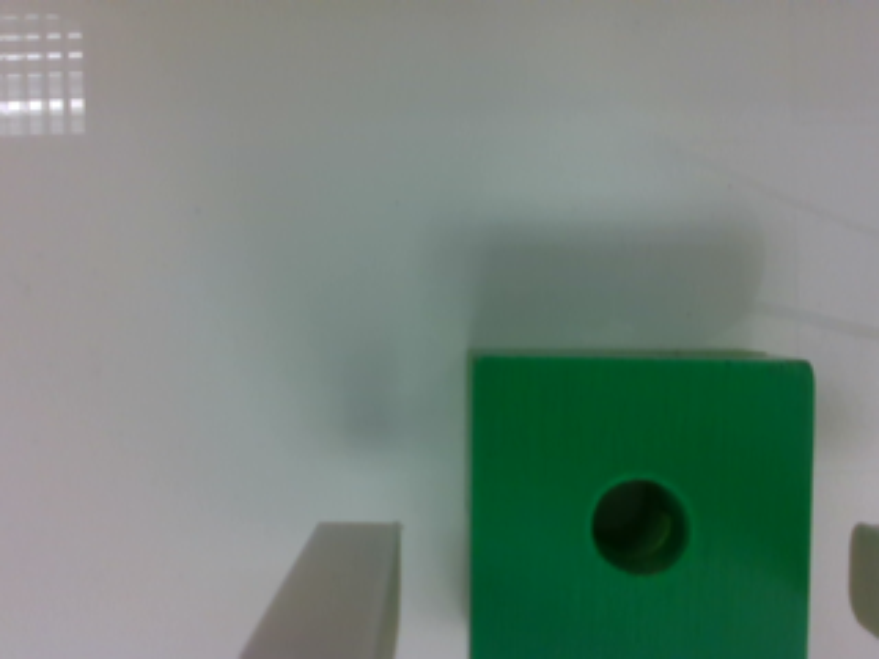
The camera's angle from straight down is 3 deg.
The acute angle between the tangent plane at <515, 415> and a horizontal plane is 1 deg.
